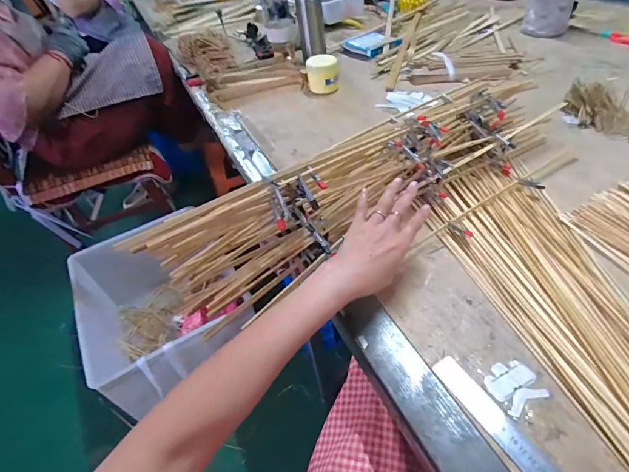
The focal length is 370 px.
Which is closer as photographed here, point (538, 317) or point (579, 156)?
point (538, 317)

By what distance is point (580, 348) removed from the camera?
0.387 metres

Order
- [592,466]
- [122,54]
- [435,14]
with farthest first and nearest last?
[435,14] > [122,54] > [592,466]

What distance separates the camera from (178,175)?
1865 millimetres

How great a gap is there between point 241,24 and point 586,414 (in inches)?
65.11

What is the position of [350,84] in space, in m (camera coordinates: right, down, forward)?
(0.106, -0.421, 1.016)

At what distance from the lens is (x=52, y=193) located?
124.8 cm

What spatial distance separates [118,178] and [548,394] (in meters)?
1.338

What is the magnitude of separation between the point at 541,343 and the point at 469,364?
0.089m

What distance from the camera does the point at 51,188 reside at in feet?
4.142

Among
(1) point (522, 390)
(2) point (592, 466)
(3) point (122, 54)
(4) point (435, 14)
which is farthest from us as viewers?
(4) point (435, 14)

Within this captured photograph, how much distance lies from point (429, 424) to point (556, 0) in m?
1.306

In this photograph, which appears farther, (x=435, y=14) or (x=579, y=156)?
(x=435, y=14)

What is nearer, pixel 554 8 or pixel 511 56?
pixel 511 56

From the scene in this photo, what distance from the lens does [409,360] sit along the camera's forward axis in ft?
1.360

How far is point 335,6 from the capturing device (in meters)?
1.369

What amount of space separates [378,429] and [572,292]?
296 mm

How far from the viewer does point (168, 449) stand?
0.981ft

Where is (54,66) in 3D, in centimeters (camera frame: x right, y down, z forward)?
(-77.3, -51.0, 117.6)

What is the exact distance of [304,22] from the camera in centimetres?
110.2

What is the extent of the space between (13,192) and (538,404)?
1506mm

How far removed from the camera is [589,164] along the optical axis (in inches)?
24.79

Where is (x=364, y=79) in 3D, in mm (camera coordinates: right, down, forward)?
(144, -439, 1023)
